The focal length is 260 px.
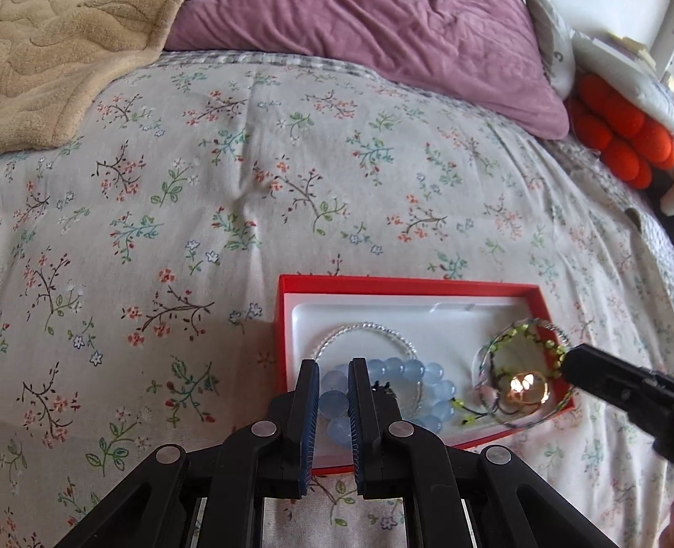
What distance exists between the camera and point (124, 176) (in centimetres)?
21.1

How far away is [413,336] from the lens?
17.0cm

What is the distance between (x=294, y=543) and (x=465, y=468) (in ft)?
0.400

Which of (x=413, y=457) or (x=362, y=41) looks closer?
(x=413, y=457)

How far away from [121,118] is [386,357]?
0.324 meters

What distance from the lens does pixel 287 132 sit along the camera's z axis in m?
0.248

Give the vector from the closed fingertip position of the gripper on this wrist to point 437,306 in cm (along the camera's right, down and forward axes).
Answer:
(6.1, -2.1, 4.9)

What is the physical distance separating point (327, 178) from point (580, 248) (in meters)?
0.342

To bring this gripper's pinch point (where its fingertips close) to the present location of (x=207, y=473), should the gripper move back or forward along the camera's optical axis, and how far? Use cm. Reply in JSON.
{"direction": "back", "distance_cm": 6.7}

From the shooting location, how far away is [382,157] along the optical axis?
10.55 inches

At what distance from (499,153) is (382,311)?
30.3cm

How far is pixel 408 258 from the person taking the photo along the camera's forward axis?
0.795 ft

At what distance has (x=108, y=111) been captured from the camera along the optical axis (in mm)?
220

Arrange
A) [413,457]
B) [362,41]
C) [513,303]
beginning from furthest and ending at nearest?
[362,41] → [513,303] → [413,457]

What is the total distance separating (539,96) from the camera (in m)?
0.448

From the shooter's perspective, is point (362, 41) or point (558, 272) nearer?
point (558, 272)

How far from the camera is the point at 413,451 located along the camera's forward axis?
0.068m

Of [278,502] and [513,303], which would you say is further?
[513,303]

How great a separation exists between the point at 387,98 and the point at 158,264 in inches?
11.96

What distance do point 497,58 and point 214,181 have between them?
1.849 ft

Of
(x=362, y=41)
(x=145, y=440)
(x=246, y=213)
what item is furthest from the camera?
(x=362, y=41)

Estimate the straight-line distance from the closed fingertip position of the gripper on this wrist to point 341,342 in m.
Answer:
0.028

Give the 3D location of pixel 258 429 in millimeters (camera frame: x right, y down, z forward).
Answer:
(-22, 41, 77)

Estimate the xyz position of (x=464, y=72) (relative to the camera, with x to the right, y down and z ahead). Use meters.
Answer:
(0.224, -0.370, 0.417)

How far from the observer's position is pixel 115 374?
0.141 m

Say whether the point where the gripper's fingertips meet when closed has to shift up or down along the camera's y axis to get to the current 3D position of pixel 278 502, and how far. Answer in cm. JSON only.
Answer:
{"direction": "down", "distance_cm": 8.4}

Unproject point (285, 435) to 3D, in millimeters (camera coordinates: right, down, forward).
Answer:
(-14, 42, 76)
